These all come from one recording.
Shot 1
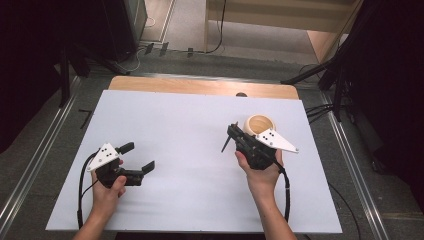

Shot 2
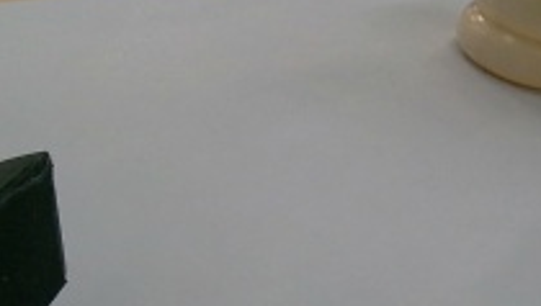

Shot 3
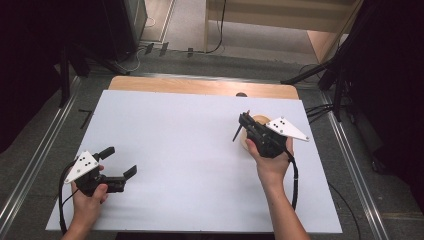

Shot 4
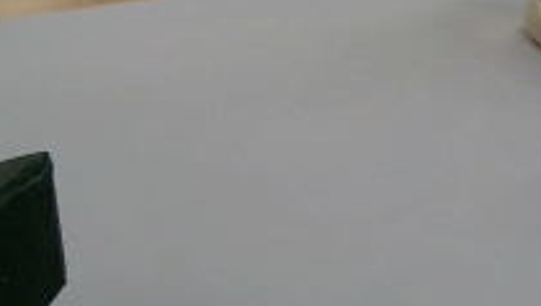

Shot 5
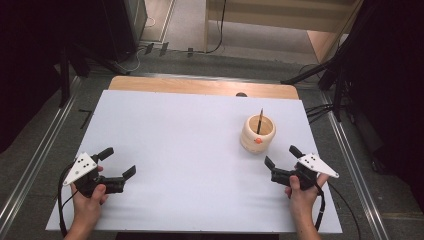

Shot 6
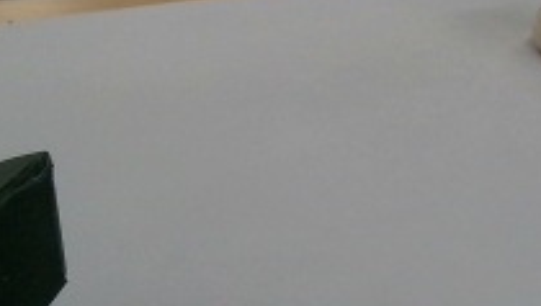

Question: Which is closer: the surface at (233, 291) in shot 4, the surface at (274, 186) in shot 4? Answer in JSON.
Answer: {"value": "surface at (233, 291) in shot 4"}

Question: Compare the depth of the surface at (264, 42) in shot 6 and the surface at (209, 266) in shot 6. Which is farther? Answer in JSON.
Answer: {"value": "surface at (264, 42) in shot 6"}

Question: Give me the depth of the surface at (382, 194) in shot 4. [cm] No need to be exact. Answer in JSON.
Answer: {"value_cm": 26}

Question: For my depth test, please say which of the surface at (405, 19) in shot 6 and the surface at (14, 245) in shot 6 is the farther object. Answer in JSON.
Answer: {"value": "surface at (405, 19) in shot 6"}

